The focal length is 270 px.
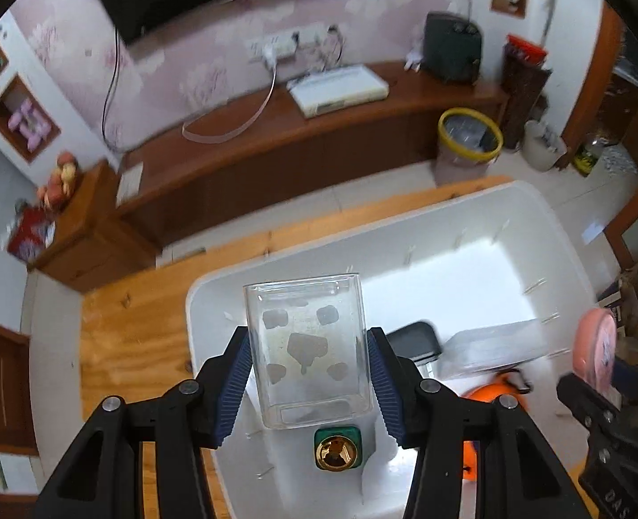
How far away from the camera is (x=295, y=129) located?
81.9 centimetres

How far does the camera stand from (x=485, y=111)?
2.903 ft

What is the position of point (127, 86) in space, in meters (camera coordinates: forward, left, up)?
(0.728, 0.755, 0.702)

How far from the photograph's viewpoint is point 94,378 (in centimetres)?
24.6

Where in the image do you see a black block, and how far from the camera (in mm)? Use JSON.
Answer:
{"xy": [416, 340], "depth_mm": 209}

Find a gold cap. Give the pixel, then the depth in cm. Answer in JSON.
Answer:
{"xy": [337, 452], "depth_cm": 16.2}

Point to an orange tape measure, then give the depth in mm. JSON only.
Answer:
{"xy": [489, 393], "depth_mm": 169}

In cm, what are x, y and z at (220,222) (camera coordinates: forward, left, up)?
(112.1, 42.1, 16.0)

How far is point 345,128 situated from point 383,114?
0.472 ft

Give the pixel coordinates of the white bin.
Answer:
(552, 251)

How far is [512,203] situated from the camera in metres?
0.21

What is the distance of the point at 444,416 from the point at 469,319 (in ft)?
0.67

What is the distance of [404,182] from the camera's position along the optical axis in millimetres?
1123

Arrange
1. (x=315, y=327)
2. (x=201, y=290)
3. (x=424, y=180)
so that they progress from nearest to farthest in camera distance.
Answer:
(x=315, y=327), (x=201, y=290), (x=424, y=180)

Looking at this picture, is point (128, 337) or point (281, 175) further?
point (281, 175)

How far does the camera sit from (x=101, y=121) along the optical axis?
0.79 meters

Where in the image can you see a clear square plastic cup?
(307, 349)

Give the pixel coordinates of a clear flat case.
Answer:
(494, 349)

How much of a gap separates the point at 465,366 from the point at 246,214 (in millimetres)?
1087

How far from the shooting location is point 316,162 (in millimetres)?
975

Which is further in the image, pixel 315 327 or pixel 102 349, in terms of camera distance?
pixel 102 349

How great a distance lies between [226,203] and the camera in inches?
40.48

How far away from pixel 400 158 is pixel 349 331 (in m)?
1.13
